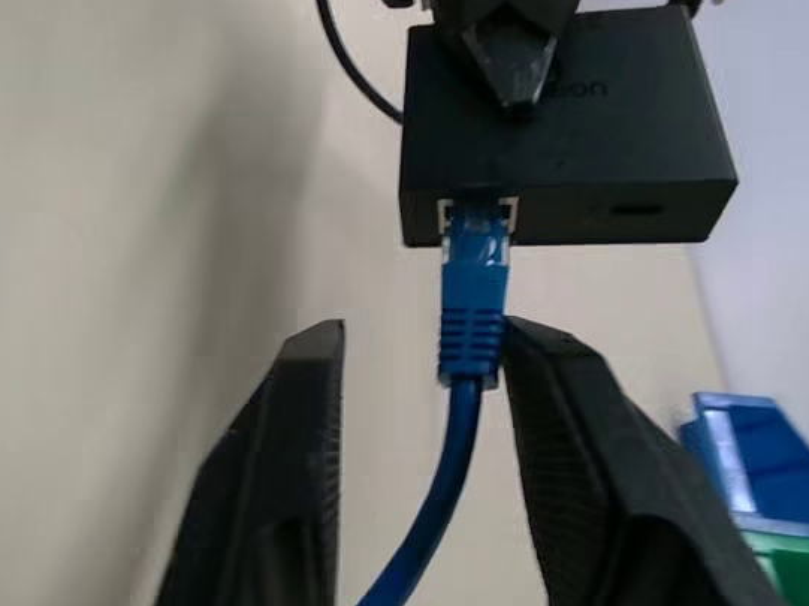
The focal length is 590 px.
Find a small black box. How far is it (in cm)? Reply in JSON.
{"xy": [619, 160], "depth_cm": 11.1}
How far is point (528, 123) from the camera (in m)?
0.115
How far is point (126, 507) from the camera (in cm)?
16.6
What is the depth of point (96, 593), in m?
0.151
